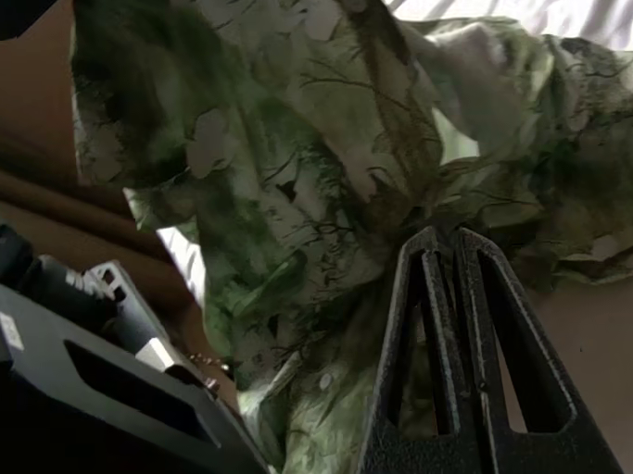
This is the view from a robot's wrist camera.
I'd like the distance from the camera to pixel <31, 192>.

Roughly 1.612 m from the viewpoint.

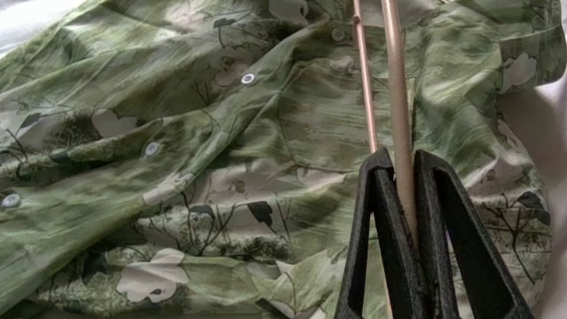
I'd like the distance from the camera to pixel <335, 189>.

Roughly 0.394 m from the viewpoint.

